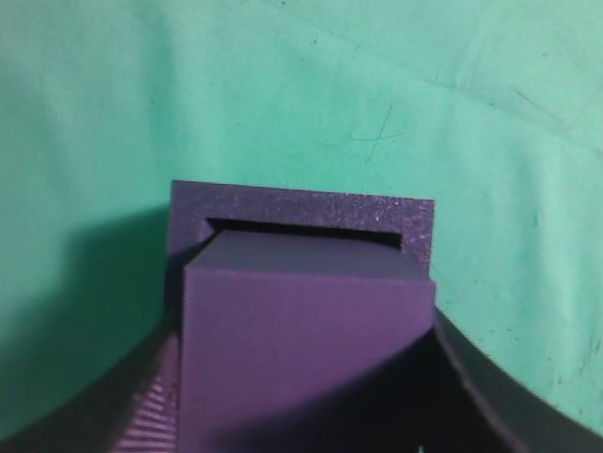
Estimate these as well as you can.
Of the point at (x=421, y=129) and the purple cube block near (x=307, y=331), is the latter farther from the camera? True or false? false
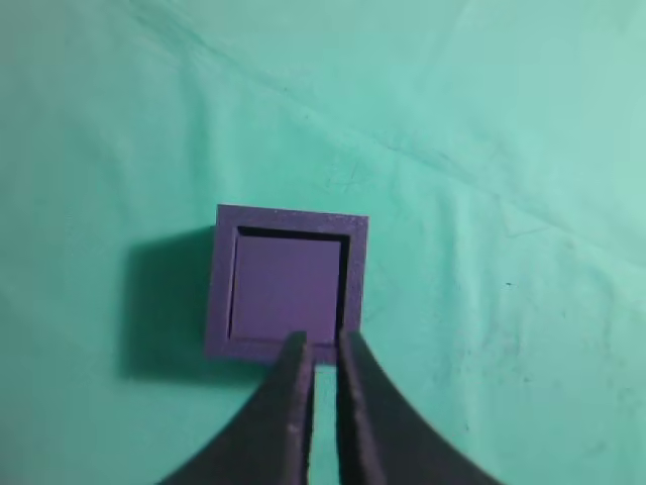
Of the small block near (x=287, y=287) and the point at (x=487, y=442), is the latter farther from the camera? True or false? true
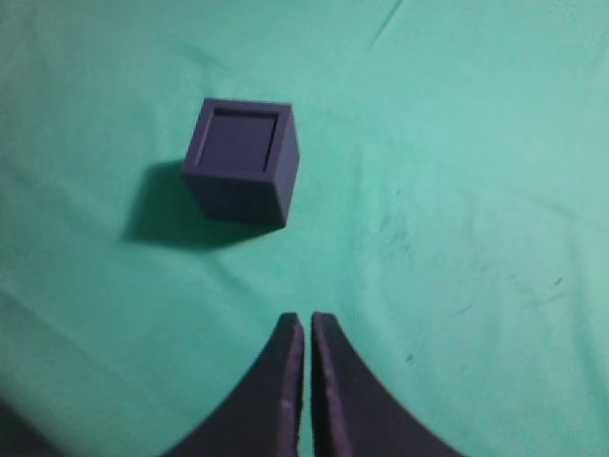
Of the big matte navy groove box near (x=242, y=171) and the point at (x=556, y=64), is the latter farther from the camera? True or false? true
